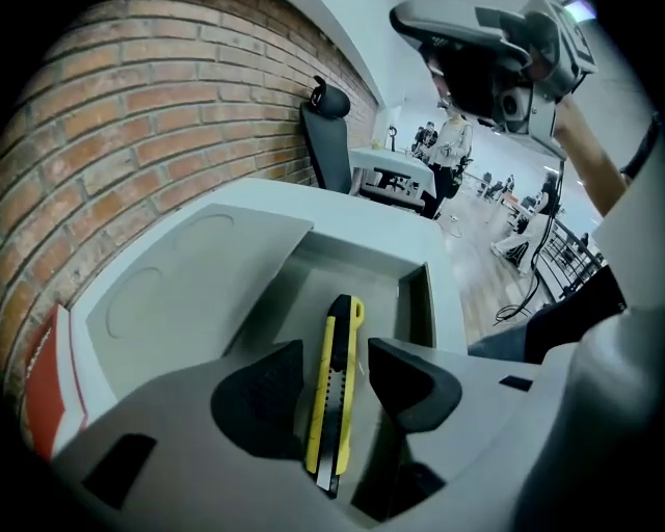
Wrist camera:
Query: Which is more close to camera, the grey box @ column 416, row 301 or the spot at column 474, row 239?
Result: The grey box @ column 416, row 301 is the nearer one.
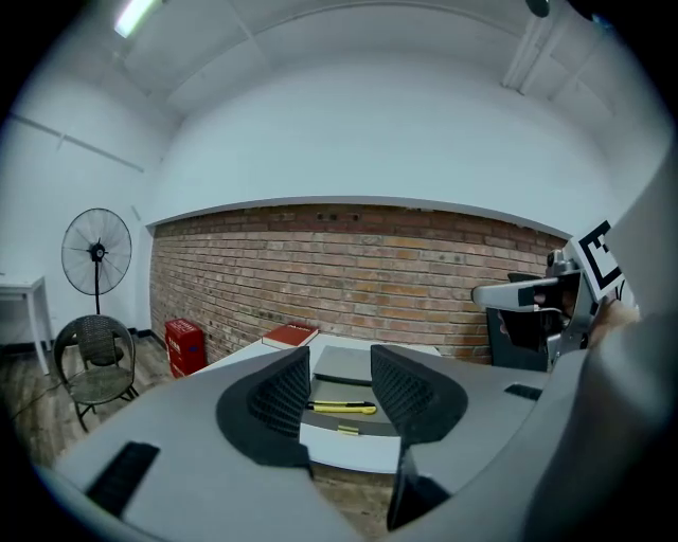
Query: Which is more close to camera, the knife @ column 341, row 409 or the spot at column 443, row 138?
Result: The knife @ column 341, row 409 is the nearer one.
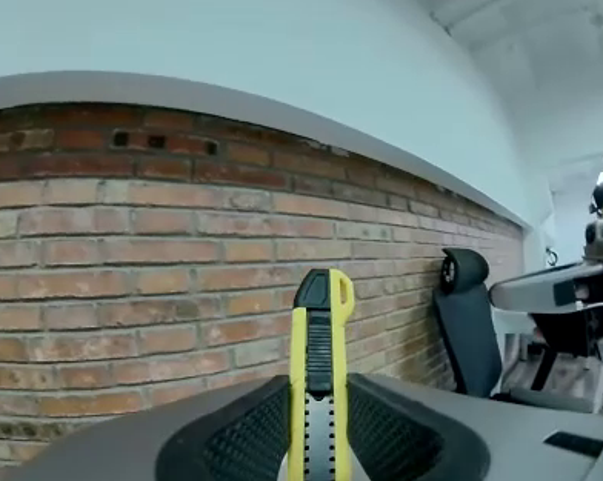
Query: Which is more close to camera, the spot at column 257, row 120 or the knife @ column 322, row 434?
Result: The knife @ column 322, row 434 is the nearer one.
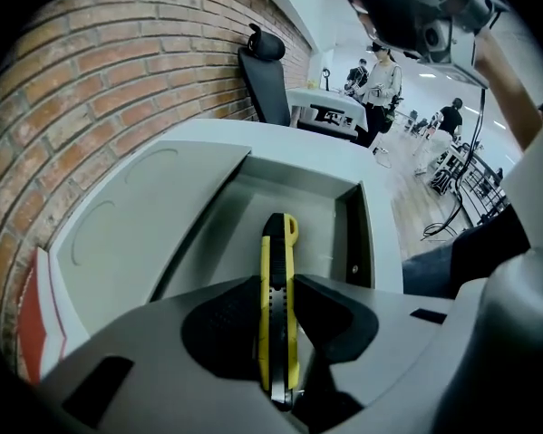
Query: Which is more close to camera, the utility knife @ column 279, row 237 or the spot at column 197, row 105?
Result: The utility knife @ column 279, row 237 is the nearer one.
